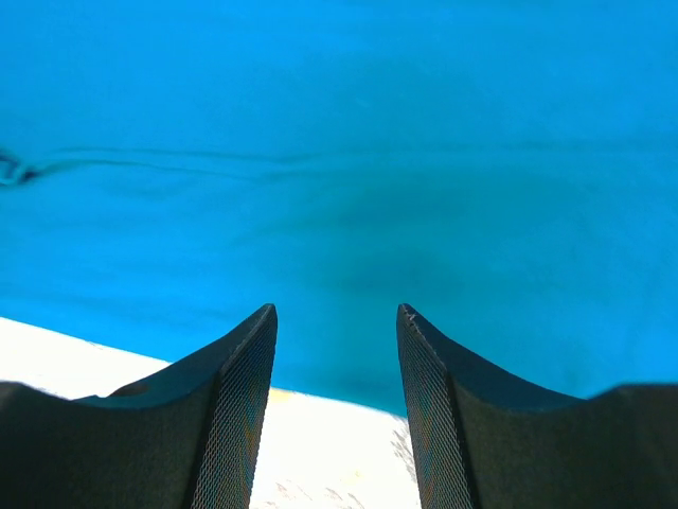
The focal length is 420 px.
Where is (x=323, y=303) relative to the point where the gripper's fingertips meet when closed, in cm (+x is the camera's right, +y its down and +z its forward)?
(-0.7, 0.4, 7.0)

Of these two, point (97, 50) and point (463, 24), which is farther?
point (97, 50)

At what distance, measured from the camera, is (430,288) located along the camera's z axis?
0.20 metres

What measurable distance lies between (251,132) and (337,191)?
5.5 centimetres

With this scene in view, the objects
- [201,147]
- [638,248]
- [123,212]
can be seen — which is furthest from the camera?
[123,212]

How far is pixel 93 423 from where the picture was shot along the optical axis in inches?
1.75

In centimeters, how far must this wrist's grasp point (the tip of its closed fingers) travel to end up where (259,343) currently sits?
4.1

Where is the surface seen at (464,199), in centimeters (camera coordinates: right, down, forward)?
(5.8, -2.7, 19.1)

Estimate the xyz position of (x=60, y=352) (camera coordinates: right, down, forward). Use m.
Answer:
(-0.189, 0.063, 0.279)

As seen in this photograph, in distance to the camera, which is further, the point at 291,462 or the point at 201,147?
the point at 291,462

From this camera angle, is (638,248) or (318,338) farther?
(318,338)

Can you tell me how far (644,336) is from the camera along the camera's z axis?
7.14 inches

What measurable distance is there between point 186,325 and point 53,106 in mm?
151

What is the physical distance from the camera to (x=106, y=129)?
0.771 ft

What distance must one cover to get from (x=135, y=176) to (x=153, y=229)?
3.1 centimetres

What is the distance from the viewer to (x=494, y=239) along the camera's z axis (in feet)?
0.63

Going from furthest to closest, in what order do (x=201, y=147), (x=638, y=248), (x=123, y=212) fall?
(x=123, y=212)
(x=201, y=147)
(x=638, y=248)

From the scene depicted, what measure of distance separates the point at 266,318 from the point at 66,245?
201 mm

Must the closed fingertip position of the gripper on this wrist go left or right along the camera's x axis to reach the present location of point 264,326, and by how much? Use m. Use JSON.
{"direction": "left", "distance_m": 0.020}

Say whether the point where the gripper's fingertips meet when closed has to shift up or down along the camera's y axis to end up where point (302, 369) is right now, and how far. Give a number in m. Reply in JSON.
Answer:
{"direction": "down", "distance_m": 0.041}

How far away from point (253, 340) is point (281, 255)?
4.54 inches

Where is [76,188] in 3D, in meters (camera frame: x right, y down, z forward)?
(-0.158, -0.043, 0.247)

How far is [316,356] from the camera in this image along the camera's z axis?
0.740 ft

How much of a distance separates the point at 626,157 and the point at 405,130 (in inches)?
3.69

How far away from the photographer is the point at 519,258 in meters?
0.19

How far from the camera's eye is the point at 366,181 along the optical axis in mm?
202

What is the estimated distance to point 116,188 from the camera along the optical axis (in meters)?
0.24
